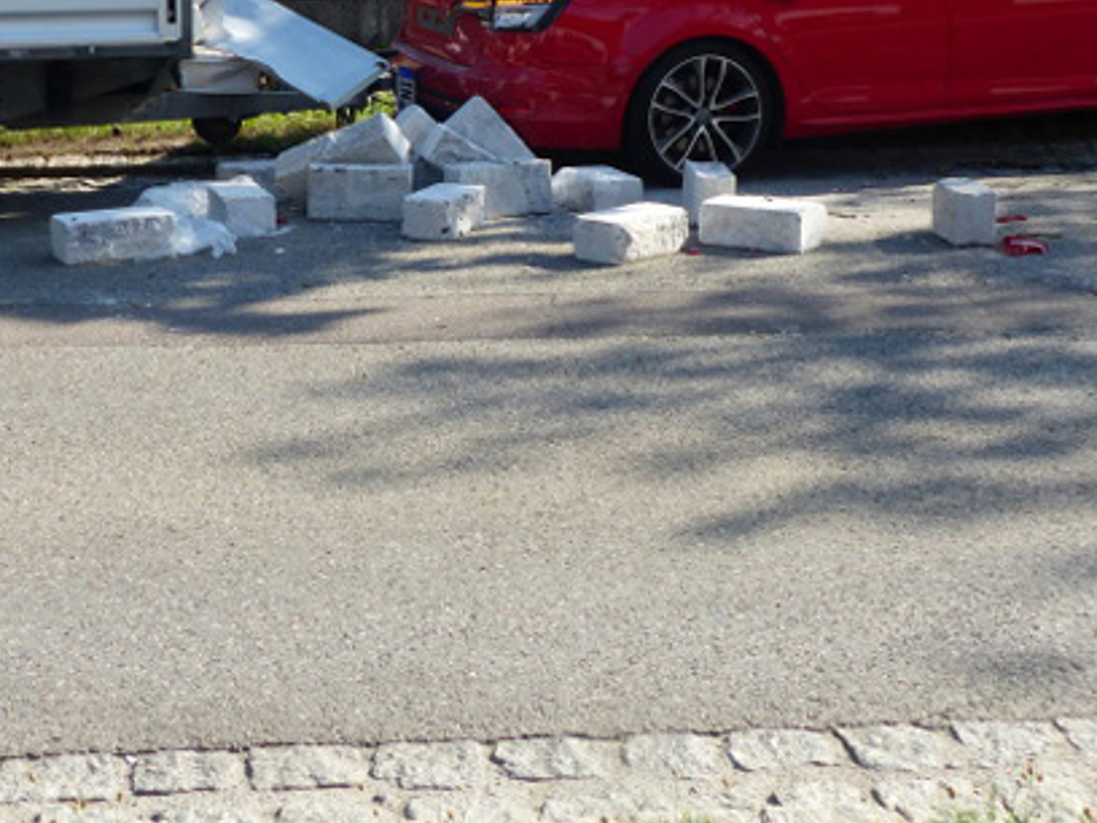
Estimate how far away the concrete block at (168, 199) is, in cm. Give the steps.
Endpoints: (135, 203), (211, 207)
Real size ≈ 33.1 cm
Apparent size = √((211 - 135)² + (207 - 203)²) = 76 px
Focal length ≈ 2190 px
Depth = focal length · real size / apparent size = 2190 · 33.1 / 76 = 953.8 cm
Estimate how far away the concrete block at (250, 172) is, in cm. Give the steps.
Endpoints: (215, 165), (277, 183)
Real size ≈ 31.1 cm
Apparent size = √((277 - 215)² + (183 - 165)²) = 65 px
Depth = focal length · real size / apparent size = 2190 · 31.1 / 65 = 1047.8 cm
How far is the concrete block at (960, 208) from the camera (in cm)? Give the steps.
Endpoints: (964, 179), (964, 247)
Real size ≈ 29.3 cm
Apparent size = 247 - 179 = 68 px
Depth = focal length · real size / apparent size = 2190 · 29.3 / 68 = 943.6 cm
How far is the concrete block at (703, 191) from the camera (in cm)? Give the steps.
Endpoints: (694, 161), (694, 225)
Real size ≈ 29.3 cm
Apparent size = 225 - 161 = 64 px
Depth = focal length · real size / apparent size = 2190 · 29.3 / 64 = 1002.6 cm
